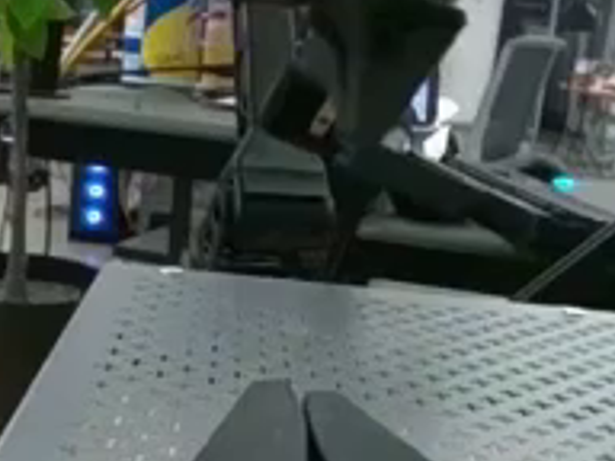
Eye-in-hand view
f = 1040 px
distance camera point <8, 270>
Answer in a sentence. Measured from the camera, point <8, 270> is 69.5 cm away.
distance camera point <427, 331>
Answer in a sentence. Measured from the camera, point <427, 331> is 37.0 cm away.
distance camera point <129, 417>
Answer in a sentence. Measured from the camera, point <129, 417> is 26.4 cm away.
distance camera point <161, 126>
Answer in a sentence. Measured from the camera, point <161, 126> is 120.1 cm away.
